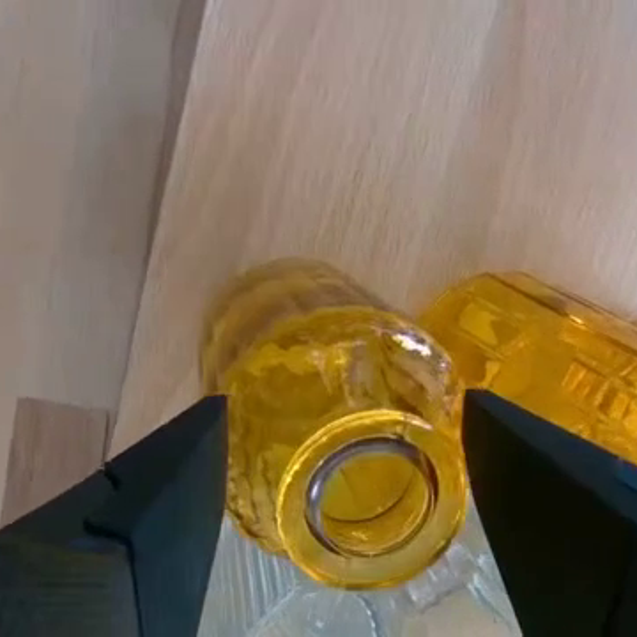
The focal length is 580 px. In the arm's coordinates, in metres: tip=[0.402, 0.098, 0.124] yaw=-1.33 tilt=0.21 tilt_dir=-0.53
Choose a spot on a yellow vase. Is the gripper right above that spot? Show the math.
Yellow vase: pixel (335, 377)
Going straight down, the gripper lands at: (347, 419)
Offset right in the image ≈ -0.002 m
Offset up in the image ≈ 0.008 m
Image right, in the arm's axes = (cos(yaw), sin(yaw)) = (cos(-1.33), sin(-1.33)) = (0.238, -0.971)
Image up, in the arm's axes = (-sin(yaw), cos(yaw)) = (0.971, 0.238)
Move = offset right · image right + offset up · image up = -0.002 · (0.238, -0.971) + 0.008 · (0.971, 0.238) = (0.007, 0.004) m
Target = tip + move = (0.402, 0.098) + (0.007, 0.004) = (0.409, 0.102) m
Length of the move = √(0.007² + 0.004²) = 0.008 m
Lined up (within 0.02 m)? 0.008 < 0.02, so yes
